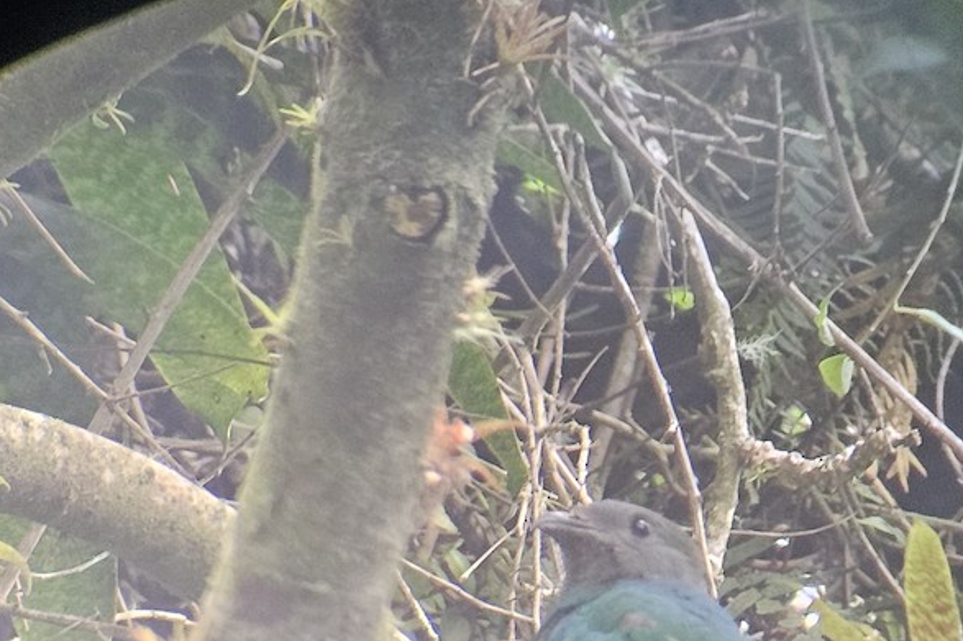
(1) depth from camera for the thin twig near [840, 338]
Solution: 90.9 centimetres
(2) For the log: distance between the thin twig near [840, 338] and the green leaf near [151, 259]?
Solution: 28.4 centimetres
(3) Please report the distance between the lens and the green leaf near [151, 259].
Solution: 92.6 centimetres
